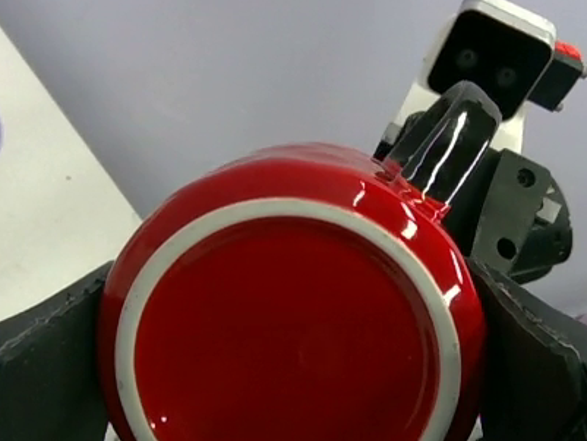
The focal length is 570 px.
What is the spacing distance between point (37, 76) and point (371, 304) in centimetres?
66.2

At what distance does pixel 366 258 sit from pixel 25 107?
2.000 feet

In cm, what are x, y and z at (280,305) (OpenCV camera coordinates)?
(-0.2, 1.6, 10.8)

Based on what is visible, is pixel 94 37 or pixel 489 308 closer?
pixel 489 308

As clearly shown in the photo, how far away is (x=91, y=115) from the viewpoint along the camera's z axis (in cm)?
72.5

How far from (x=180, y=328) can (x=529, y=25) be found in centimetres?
19.1

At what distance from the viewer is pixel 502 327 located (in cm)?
10.6

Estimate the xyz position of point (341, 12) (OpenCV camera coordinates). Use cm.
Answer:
(5.5, -23.4, 63.7)

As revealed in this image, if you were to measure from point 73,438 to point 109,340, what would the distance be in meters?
0.021

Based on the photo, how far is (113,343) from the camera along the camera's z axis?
11.3 cm

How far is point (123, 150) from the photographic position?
73.9cm

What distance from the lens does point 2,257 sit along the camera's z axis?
0.502 meters

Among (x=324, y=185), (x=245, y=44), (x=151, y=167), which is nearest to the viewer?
(x=324, y=185)

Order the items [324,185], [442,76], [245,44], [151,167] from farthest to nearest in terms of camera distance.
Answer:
1. [151,167]
2. [245,44]
3. [442,76]
4. [324,185]

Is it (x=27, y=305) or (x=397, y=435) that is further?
(x=27, y=305)

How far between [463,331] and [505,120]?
16.5 cm

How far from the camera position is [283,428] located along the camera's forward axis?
0.112m

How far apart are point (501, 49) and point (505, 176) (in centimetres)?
5.6

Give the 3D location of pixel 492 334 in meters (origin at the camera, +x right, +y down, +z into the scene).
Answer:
(0.039, 0.022, 0.110)

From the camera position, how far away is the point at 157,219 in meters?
0.111

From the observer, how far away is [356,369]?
10.9 cm

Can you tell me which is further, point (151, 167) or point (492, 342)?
point (151, 167)

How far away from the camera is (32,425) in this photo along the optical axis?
99 mm
